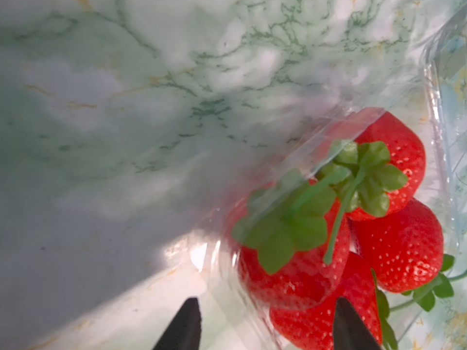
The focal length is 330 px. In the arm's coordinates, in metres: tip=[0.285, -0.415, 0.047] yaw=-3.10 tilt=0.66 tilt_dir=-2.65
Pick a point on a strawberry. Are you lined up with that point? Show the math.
Strawberry: pixel (398, 238)
Going straight down, the gripper lands at: (212, 267)
Gap right in the picture ≈ 0.069 m
Gap up in the picture ≈ 0.001 m
Picture right, in the arm's axes = (cos(yaw), sin(yaw)) = (cos(-3.10), sin(-3.10)) = (-0.999, -0.042)
Picture up, in the arm's axes = (-sin(yaw), cos(yaw)) = (0.042, -0.999)
Move = gap right × picture right + gap up × picture up = 0.069 × (-0.999, -0.042) + 0.001 × (0.042, -0.999) = (-0.069, -0.004) m
New position = tip + move = (0.285, -0.415) + (-0.069, -0.004) = (0.216, -0.419) m
Distance to move = √((-0.069)² + (-0.004)²) = 0.069 m
Lined up (within 0.02 m)? 0.069 ≥ 0.02, so no
